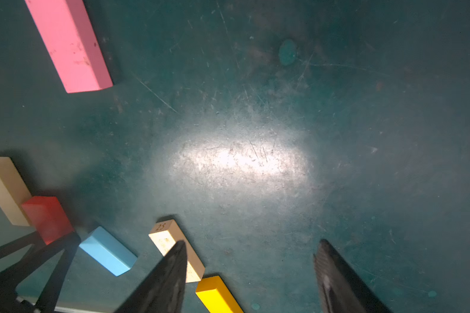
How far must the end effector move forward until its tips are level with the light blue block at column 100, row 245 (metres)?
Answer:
0.089 metres.
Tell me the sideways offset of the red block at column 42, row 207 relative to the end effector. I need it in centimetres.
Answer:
Left: 21.4 centimetres.
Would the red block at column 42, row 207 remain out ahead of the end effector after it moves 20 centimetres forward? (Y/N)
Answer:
N.
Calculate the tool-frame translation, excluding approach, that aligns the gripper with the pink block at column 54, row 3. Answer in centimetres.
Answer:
Left: 12.2 centimetres and up: 10.4 centimetres.
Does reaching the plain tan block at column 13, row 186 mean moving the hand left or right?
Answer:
Left.
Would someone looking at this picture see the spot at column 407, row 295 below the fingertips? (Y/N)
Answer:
Y.
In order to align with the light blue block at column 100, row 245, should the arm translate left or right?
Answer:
Left.
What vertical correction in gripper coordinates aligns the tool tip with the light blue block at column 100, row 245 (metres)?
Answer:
Down: 0.112 metres.
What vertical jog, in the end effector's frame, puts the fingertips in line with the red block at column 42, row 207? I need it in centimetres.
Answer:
Down: 6.5 centimetres.
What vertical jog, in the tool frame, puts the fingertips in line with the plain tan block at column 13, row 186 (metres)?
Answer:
Down: 0.045 metres.
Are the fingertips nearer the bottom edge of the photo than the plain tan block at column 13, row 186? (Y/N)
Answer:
Y.
